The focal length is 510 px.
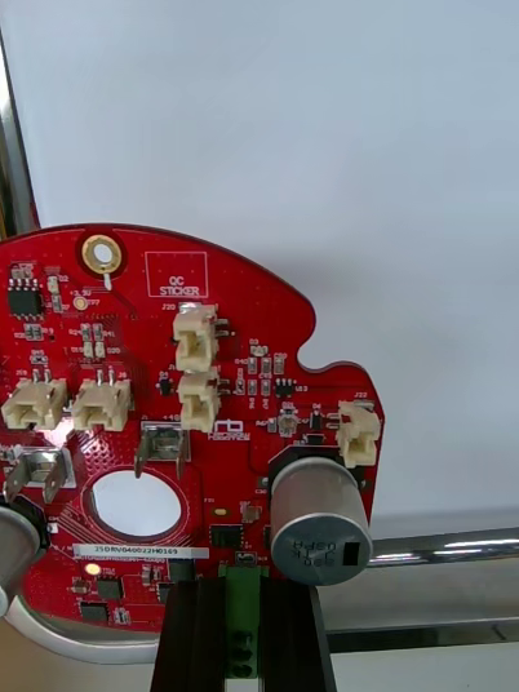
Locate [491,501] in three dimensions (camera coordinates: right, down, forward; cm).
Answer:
(8.6, 5.8, 18.9)

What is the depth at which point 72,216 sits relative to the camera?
0.14 meters

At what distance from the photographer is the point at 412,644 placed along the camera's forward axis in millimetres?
170

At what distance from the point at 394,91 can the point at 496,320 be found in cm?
7.7

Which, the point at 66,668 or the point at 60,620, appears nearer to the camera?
the point at 60,620

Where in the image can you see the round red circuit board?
(143, 381)

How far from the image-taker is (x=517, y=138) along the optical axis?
0.476ft

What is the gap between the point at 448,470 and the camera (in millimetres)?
183

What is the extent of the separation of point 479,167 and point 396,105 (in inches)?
1.19

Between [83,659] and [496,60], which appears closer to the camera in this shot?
[496,60]

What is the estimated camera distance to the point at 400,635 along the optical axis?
169 millimetres

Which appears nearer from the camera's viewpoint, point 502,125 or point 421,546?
point 502,125

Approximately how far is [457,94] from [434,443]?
0.11 metres

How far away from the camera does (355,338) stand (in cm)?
16.2

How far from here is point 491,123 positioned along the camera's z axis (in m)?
0.14

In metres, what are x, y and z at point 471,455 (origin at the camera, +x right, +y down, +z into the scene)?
(0.075, 0.039, 0.181)

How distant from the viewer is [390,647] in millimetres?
170

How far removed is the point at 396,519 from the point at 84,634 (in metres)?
0.12
